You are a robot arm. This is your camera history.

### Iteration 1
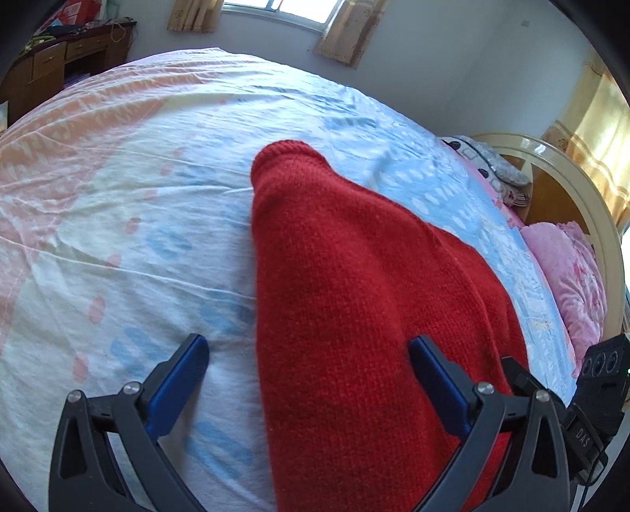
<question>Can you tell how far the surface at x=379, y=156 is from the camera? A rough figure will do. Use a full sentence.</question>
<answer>Looking through the camera, the surface at x=379, y=156 is about 350 mm away.</answer>
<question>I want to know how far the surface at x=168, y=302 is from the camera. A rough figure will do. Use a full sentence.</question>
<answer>Along the camera's viewing axis, the surface at x=168, y=302 is 103 mm out.</answer>
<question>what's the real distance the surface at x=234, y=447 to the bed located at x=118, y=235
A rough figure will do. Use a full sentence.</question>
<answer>The distance separating the surface at x=234, y=447 and the bed located at x=118, y=235 is roughly 128 mm.</answer>

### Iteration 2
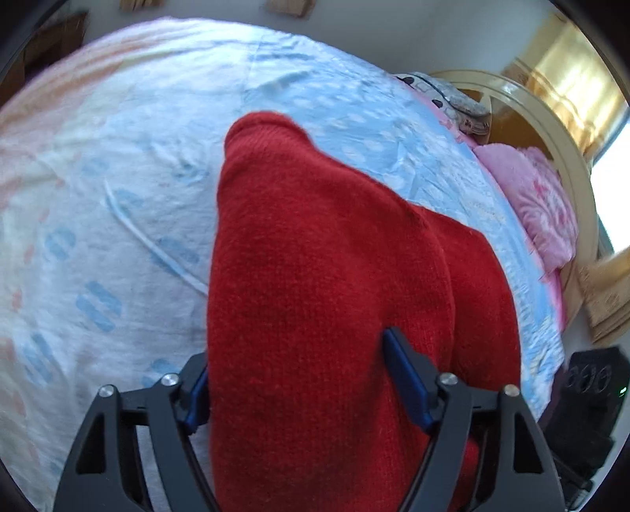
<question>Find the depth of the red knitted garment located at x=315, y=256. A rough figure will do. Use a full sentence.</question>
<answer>The red knitted garment located at x=315, y=256 has a depth from the camera of 94 mm.</answer>
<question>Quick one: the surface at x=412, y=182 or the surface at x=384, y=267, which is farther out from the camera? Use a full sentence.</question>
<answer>Looking at the surface at x=384, y=267 and the surface at x=412, y=182, the one further back is the surface at x=412, y=182.</answer>
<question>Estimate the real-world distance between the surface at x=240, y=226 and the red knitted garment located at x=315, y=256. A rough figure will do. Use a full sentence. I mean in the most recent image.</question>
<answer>The 3D distance between the surface at x=240, y=226 and the red knitted garment located at x=315, y=256 comes to 33 mm.</answer>
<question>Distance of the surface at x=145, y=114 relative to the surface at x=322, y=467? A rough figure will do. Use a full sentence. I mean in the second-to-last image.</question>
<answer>Measured in 3D, the distance from the surface at x=322, y=467 to the surface at x=145, y=114 is 334 mm.</answer>
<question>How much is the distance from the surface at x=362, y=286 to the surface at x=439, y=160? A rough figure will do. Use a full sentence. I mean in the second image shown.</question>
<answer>The segment joining the surface at x=362, y=286 and the surface at x=439, y=160 has a length of 439 mm.</answer>
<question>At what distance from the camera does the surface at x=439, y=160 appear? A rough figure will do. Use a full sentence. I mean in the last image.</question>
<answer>Judging by eye, the surface at x=439, y=160 is 394 mm from the camera.</answer>
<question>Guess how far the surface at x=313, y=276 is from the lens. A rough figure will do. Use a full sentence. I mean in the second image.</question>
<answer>The distance from the camera to the surface at x=313, y=276 is 90 mm.</answer>
